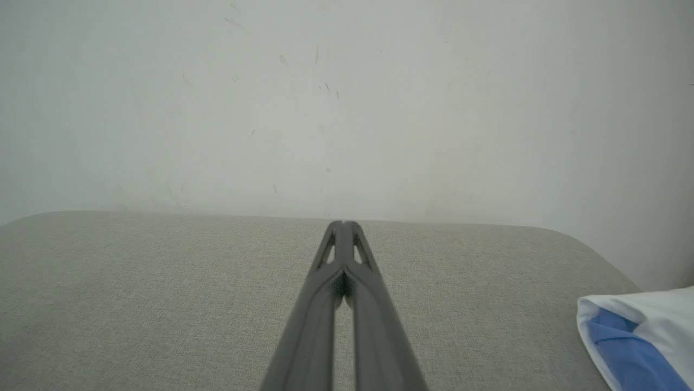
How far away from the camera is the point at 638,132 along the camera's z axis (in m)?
0.47

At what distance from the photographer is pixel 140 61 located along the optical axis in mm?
508

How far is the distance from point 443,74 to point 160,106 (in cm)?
56.5

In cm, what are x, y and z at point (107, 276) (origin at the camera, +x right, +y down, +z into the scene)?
(-28.9, 9.9, 31.7)

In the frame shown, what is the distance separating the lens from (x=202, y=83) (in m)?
0.52

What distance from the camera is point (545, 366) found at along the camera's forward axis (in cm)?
21.7

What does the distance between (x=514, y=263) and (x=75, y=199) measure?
102.0 cm

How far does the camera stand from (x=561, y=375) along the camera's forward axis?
210mm

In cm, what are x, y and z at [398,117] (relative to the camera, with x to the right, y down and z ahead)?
(10.1, -14.8, 50.8)

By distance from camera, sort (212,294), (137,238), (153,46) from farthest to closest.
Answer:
(153,46) > (137,238) > (212,294)

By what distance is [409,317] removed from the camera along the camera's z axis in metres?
0.26

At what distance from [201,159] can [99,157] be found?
274 mm

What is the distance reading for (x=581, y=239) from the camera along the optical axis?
22.85 inches

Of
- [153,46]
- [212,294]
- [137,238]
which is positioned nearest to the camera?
[212,294]

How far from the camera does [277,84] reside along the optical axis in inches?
19.80

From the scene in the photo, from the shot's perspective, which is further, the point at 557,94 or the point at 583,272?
the point at 557,94

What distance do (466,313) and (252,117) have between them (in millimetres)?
496

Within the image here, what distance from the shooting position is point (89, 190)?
678mm

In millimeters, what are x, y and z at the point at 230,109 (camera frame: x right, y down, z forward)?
(-231, -172, 536)

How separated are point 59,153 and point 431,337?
912 mm

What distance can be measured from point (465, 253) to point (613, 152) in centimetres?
41.2

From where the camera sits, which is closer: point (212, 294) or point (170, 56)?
point (212, 294)

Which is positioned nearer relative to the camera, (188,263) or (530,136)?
(188,263)
